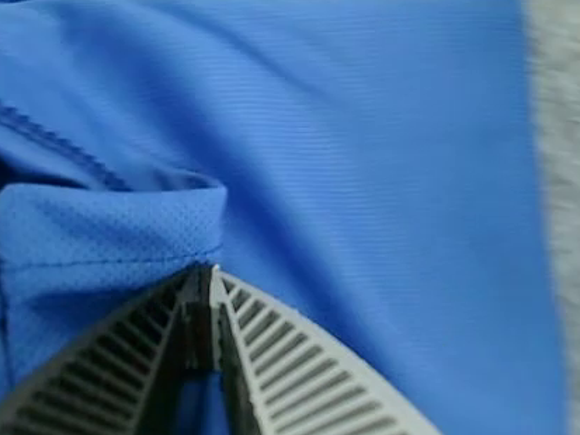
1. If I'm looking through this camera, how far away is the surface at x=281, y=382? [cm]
About 10.0 cm
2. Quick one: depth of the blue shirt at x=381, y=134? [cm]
About 17.0 cm
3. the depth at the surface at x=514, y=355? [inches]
About 6.8 in
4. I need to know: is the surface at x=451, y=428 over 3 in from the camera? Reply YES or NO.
YES
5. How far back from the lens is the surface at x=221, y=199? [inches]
About 5.9 in
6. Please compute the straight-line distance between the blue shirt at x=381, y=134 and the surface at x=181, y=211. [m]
About 0.059 m
